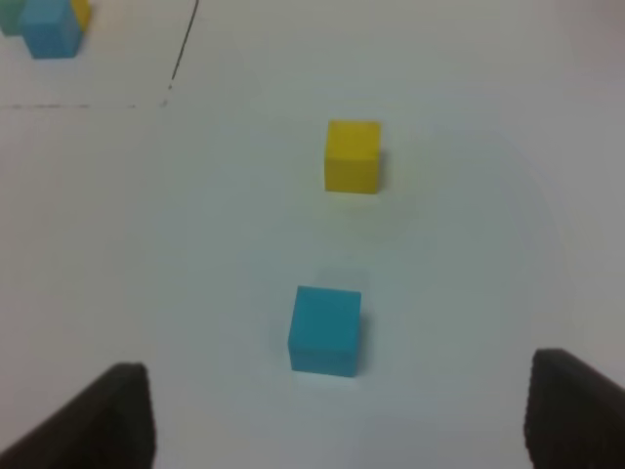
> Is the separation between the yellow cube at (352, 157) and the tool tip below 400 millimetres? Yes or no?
yes
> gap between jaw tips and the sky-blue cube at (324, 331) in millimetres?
222 millimetres
